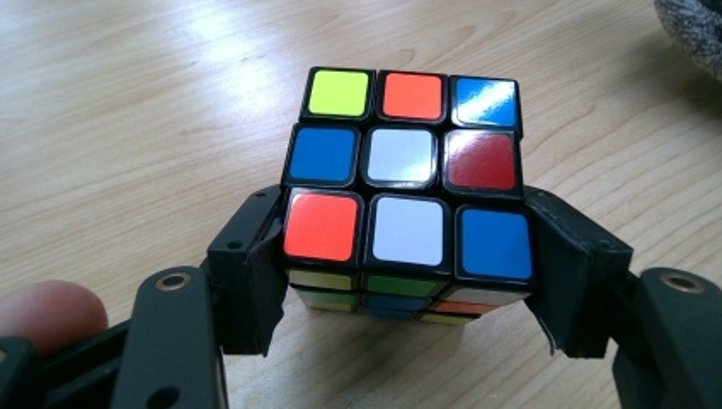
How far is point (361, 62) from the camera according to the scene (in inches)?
8.55

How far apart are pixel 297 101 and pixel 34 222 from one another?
0.416 ft

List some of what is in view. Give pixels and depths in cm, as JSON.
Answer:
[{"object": "cube", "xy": [406, 191], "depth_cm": 7.6}]

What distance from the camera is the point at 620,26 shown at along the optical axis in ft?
0.781

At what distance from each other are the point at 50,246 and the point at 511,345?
0.177 m

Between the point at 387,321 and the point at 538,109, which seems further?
the point at 538,109

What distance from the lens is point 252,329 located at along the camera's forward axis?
0.231ft

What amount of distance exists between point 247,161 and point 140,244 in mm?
56

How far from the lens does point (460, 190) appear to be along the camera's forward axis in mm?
74

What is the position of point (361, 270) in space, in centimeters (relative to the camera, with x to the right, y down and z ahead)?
(0.0, 1.2, 6.9)

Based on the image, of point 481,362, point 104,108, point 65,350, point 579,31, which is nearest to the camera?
point 65,350

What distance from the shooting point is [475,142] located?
8.0 centimetres

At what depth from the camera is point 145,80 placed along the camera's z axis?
20.9 centimetres

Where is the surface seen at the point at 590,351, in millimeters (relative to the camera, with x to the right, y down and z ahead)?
(42, 27, 66)

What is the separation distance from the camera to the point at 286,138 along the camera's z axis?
17.9 centimetres

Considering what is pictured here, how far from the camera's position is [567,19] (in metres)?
0.245

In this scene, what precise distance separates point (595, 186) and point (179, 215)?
0.583 feet

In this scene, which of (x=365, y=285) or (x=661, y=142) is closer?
(x=365, y=285)
